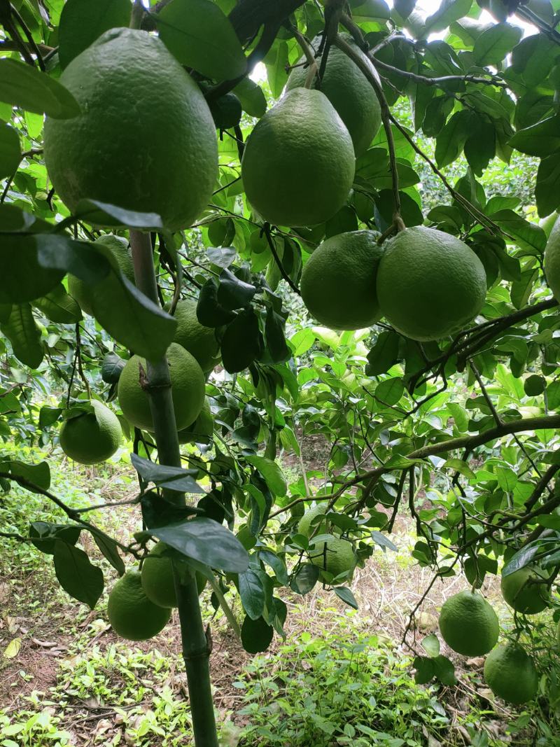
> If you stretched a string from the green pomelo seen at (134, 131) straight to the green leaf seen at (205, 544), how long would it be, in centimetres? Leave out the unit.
34.9
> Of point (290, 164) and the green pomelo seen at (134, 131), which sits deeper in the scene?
point (290, 164)
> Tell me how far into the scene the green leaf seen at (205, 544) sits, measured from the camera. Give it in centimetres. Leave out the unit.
54.9
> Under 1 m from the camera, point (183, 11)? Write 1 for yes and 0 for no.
1
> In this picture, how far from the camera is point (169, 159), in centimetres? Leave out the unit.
53.3
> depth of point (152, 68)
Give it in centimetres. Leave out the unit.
54.3
